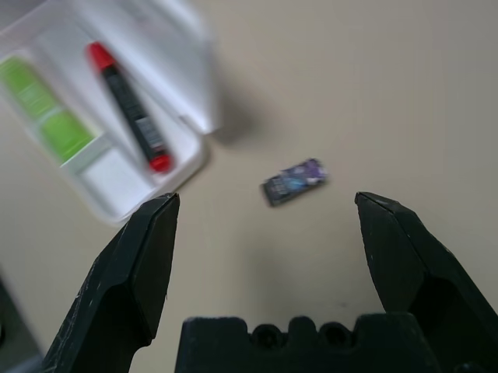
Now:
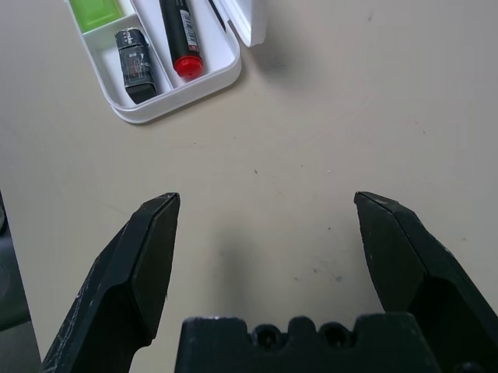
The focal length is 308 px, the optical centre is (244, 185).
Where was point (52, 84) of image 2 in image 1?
[47, 213]
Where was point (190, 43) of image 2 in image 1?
[155, 145]
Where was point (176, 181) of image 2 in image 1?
[179, 265]
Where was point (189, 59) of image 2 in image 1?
[161, 158]
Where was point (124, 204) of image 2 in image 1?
hidden
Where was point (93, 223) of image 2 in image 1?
hidden
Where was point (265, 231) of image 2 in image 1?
[267, 284]
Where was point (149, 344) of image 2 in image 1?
on the gripper
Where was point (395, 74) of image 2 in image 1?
[331, 117]
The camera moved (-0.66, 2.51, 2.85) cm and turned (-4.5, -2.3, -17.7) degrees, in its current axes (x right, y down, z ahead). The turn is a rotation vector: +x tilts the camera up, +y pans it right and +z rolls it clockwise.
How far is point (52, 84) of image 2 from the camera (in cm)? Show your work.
Same point in image 1: (47, 213)
Lens distortion: small
Without the rotation = (47, 213) rotated by (4.5, 2.3, 17.7) degrees = (68, 131)
Disparity in y = 131 - 84 = 47 px
Pixels from centre = 131 - 185 = -54 px
Depth = (focal length * move down - pixels from centre * move ahead) / disparity = (308 * 2.51 - (-54) * 2.85) / 47 = (773.08 - (-153.9)) / 47 = 926.98 / 47 = 19.7 cm
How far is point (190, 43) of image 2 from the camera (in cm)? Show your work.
Same point in image 1: (155, 145)
Lens distortion: small
Without the rotation = (155, 145) rotated by (4.5, 2.3, 17.7) degrees = (187, 97)
Disparity in y = 97 - 43 = 54 px
Pixels from centre = 97 - 185 = -88 px
Depth = (focal length * move down - pixels from centre * move ahead) / disparity = (308 * 2.51 - (-88) * 2.85) / 54 = (773.08 - (-250.8)) / 54 = 1023.88 / 54 = 19.0 cm
